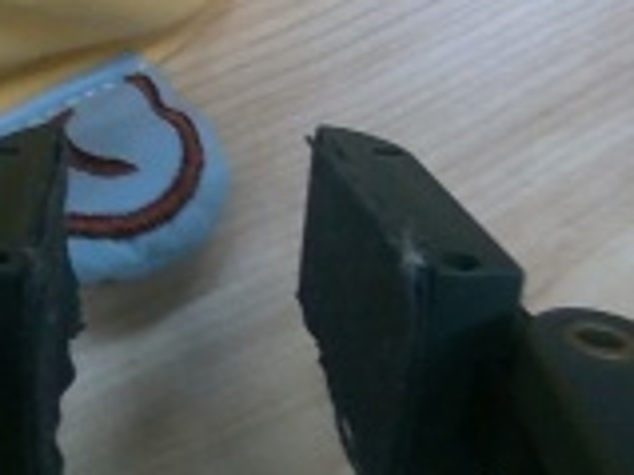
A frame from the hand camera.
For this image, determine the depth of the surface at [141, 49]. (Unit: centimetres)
14.0 centimetres

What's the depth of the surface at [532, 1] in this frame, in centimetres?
15.7 centimetres

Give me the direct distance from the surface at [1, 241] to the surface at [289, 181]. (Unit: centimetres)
7.1 centimetres

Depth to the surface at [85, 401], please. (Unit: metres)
0.128 metres

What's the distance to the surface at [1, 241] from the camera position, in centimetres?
7.6 centimetres

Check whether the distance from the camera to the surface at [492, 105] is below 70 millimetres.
no

